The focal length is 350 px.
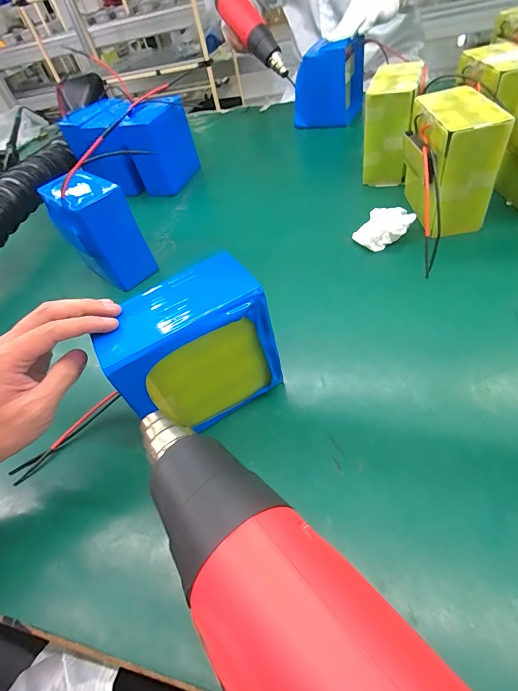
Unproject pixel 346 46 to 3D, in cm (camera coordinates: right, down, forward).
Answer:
(18.3, -62.1, 73.4)

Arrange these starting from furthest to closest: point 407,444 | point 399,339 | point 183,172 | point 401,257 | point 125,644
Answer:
point 183,172 > point 401,257 > point 399,339 > point 407,444 > point 125,644

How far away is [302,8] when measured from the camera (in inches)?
38.35

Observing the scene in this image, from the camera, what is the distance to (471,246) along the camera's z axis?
483 millimetres

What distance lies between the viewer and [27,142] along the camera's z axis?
1.143 m

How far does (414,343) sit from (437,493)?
176 mm

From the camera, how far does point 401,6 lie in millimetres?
751

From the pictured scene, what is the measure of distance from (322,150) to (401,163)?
23.6cm

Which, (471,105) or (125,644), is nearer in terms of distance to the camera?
(125,644)

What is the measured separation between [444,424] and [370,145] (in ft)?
1.575

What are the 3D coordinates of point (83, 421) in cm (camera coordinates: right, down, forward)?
(-19.9, 8.6, 40.0)

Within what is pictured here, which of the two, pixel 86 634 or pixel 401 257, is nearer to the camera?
pixel 86 634

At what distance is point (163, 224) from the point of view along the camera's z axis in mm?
687

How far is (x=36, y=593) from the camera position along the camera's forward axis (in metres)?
0.303

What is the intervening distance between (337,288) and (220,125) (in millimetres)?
768

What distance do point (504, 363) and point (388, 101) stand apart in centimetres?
42.6

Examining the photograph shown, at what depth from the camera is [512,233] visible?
1.613 ft

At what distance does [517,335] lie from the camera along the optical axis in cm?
39.2

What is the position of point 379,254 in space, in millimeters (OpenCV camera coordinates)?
(177, -134, 518)

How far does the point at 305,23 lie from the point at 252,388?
45.09 inches

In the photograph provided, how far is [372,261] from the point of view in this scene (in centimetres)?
51.3

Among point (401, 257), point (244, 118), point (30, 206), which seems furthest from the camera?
point (244, 118)

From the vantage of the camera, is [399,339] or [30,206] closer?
[399,339]
